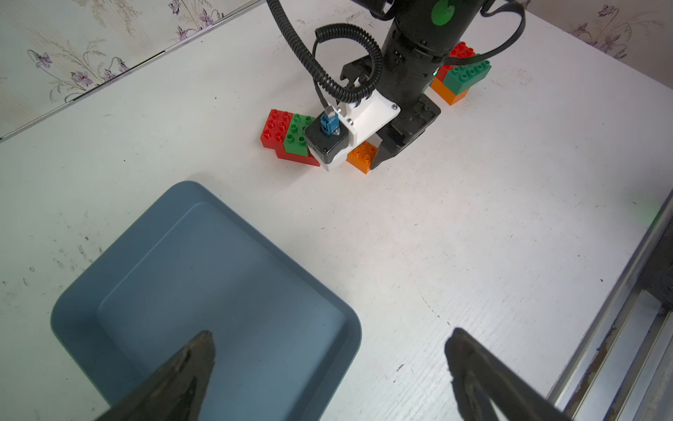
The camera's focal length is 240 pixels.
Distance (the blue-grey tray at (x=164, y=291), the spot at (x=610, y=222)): 56.4 cm
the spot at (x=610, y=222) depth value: 30.7 cm
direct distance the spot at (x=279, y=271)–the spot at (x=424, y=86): 24.2 cm
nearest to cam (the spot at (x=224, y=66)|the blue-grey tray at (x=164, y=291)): the blue-grey tray at (x=164, y=291)
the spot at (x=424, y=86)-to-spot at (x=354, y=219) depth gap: 8.5 cm
